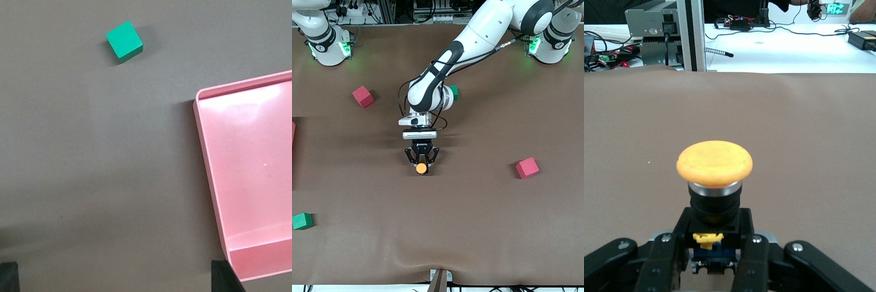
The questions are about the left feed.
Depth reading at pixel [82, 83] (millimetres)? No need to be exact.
614
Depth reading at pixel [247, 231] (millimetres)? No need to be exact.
634
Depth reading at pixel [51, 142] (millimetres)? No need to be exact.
621
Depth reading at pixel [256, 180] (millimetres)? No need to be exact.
627
